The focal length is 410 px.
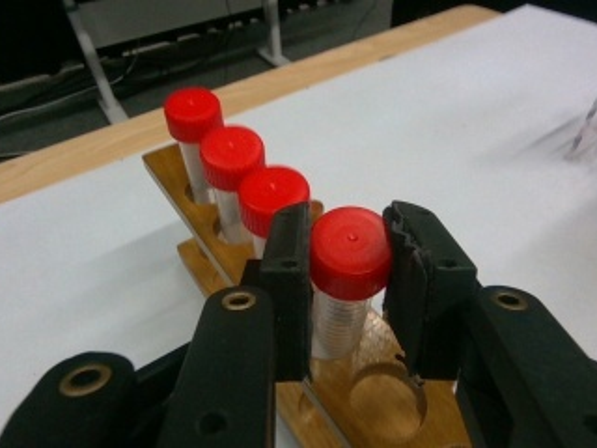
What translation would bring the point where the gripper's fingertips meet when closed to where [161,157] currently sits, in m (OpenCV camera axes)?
(-0.083, -0.041, 0.096)

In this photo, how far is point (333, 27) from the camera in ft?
7.087

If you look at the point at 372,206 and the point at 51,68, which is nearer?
the point at 372,206

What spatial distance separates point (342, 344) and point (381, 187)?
0.223 metres

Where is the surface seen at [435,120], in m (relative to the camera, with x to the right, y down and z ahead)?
(0.130, -0.098, 0.378)

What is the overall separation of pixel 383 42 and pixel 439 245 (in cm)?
55.2

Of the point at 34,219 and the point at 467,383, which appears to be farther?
the point at 34,219

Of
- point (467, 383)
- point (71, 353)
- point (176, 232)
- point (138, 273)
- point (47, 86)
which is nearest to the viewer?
point (467, 383)

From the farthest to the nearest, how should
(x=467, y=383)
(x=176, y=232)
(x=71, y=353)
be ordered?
(x=176, y=232) → (x=71, y=353) → (x=467, y=383)

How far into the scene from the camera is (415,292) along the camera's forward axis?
0.076 metres

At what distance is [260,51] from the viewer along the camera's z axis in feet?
6.300

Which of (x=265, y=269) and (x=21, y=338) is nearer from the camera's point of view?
(x=265, y=269)

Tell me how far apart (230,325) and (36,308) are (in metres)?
0.243

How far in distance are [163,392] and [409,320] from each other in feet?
0.154

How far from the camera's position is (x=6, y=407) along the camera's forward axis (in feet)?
0.686

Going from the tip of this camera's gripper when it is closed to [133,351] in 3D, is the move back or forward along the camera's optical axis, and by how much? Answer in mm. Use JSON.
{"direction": "forward", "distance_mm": 114}

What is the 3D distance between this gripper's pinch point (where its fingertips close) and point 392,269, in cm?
2.8

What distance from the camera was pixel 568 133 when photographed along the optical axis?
1.165ft

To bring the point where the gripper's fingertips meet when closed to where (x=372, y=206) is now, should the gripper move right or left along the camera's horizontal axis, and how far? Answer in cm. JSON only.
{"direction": "right", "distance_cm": 4.2}

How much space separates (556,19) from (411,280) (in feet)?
2.090

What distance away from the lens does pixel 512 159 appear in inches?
13.12

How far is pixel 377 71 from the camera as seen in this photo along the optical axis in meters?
0.451

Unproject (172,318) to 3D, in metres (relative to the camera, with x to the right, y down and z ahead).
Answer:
(-0.074, 0.056, 0.242)

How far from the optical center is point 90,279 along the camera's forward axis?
266 millimetres

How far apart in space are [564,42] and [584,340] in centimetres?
43.3

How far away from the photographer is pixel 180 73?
1.855 m

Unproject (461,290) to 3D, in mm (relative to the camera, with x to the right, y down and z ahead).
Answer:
(29, 12, 71)
